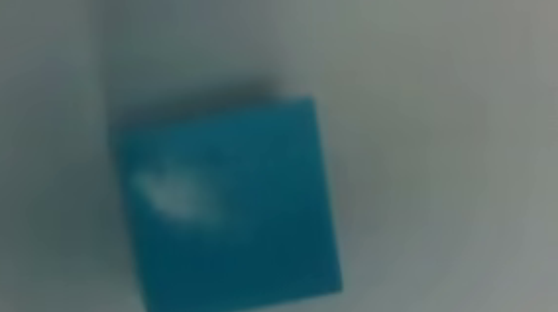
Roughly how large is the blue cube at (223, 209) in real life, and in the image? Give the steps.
Physical span ~ 4.1 cm
Edge pixels: (128, 226), (328, 192)
Apparent span = sqrt((328 - 128)**2 + (226 - 192)**2) = 203 px
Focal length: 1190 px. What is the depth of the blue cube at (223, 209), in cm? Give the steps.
Depth = focal length * physical span / apparent span = 1190 * 4.1 / 203 = 24.0 cm
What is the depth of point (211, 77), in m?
0.26
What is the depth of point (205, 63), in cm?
26.1
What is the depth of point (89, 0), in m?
0.26
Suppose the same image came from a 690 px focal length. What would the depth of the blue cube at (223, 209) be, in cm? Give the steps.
Depth = focal length * physical span / apparent span = 690 * 4.1 / 203 = 13.9 cm
